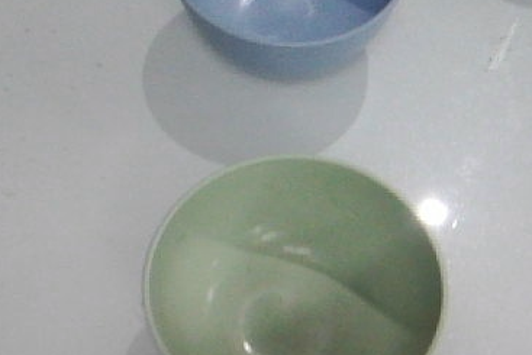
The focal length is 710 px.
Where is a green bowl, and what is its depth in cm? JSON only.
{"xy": [293, 290], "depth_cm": 37.4}
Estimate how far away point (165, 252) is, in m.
0.326
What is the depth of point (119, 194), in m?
0.399
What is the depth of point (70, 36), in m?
0.446
